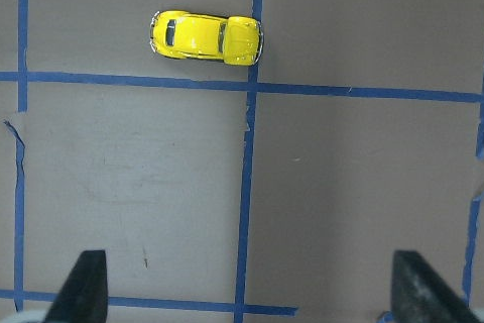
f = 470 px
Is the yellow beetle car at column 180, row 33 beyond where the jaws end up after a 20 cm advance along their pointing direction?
Yep.

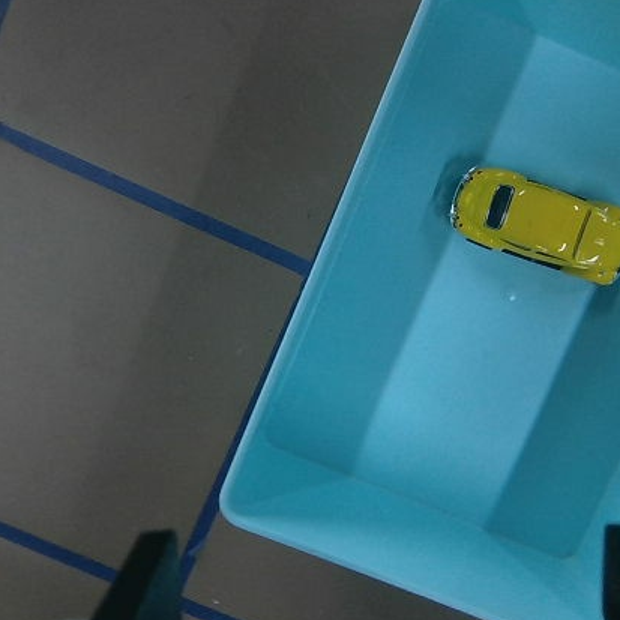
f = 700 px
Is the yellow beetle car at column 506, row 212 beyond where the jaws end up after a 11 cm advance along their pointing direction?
Yep.

